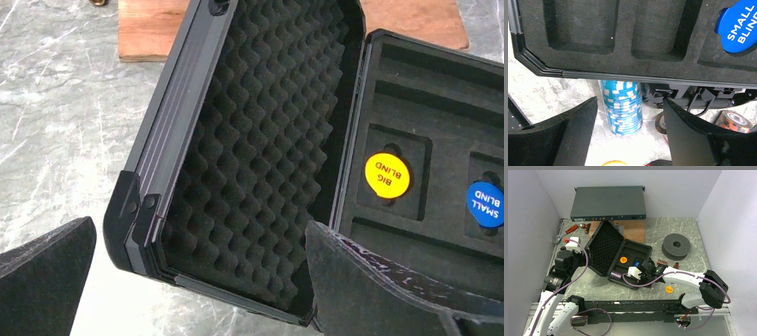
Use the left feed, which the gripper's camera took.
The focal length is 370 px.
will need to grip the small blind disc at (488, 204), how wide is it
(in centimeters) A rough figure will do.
5 centimeters

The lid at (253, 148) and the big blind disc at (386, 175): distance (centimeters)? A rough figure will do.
18 centimeters

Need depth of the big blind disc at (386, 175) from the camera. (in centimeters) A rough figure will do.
38 centimeters

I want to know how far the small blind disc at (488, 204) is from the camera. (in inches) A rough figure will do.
15 inches

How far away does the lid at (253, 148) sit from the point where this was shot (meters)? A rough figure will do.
0.28 meters

